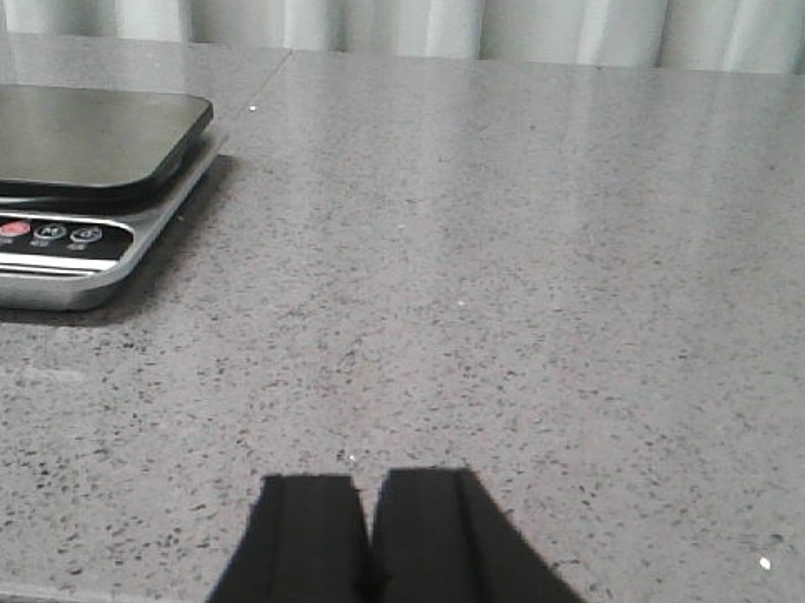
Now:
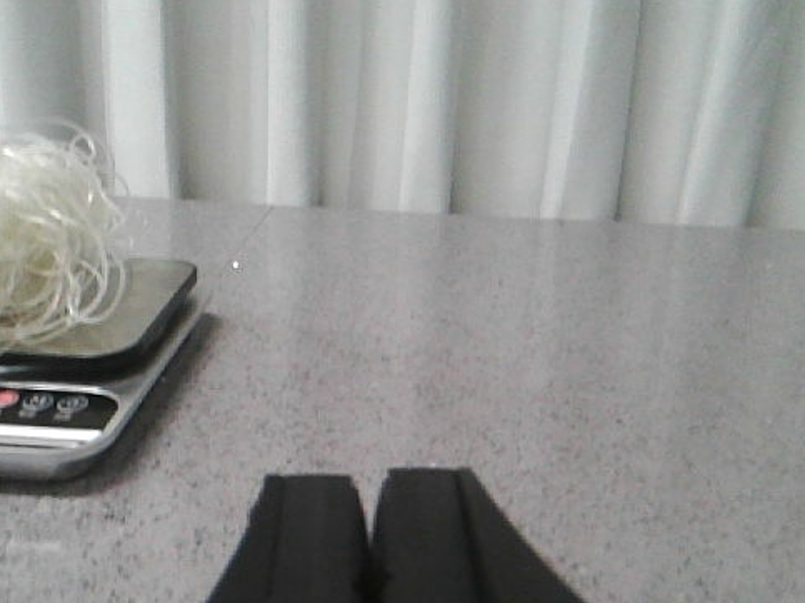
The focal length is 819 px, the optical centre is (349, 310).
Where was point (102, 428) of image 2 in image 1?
[118, 259]
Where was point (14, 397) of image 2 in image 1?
[25, 227]
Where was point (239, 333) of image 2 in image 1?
[258, 175]
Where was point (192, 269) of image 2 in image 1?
[207, 104]
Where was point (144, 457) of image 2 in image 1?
[162, 290]
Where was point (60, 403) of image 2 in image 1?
[74, 234]
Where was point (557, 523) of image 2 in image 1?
[591, 359]
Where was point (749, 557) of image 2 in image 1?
[792, 392]
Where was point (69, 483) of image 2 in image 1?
[86, 314]
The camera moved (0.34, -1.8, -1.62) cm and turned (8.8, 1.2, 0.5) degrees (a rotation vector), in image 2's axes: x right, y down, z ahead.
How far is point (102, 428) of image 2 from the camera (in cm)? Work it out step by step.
In image 1: (118, 259)
Lens distortion: small
With the camera's turn undone = (118, 259) rotated by (-8.8, -1.2, -0.5) degrees = (99, 387)
Shift in y = 387 − 428 = -41 px
Pixels from centre = 387 − 310 = 77 px
Depth = (focal length × move down − pixels from centre × move ahead) ÷ shift = (819 × (-1.8) − 77 × (-1.62)) ÷ (-41) = (-1474.2 − (-124.74)) ÷ (-41) = -1349.46 ÷ (-41) = 32.9 cm
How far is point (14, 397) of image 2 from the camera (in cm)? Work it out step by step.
In image 1: (25, 227)
Lens distortion: small
With the camera's turn undone = (25, 227) rotated by (-8.8, -1.2, -0.5) degrees = (6, 356)
Shift in y = 356 − 397 = -41 px
Pixels from centre = 356 − 310 = 46 px
Depth = (focal length × move down − pixels from centre × move ahead) ÷ shift = (819 × (-1.8) − 46 × (-1.62)) ÷ (-41) = (-1474.2 − (-74.52)) ÷ (-41) = -1399.68 ÷ (-41) = 34.1 cm
